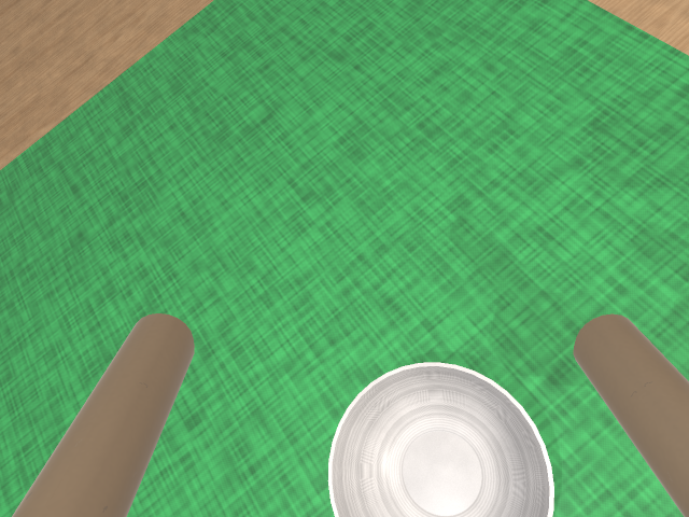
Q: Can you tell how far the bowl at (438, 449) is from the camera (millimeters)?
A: about 404 mm
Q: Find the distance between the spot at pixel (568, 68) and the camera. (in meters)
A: about 0.509 m
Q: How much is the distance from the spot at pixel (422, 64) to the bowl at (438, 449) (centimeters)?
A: about 41.8 cm
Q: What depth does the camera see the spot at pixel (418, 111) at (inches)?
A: about 21.3 in
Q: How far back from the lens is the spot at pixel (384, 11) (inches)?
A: about 24.1 in
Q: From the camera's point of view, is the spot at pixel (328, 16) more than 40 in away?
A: no
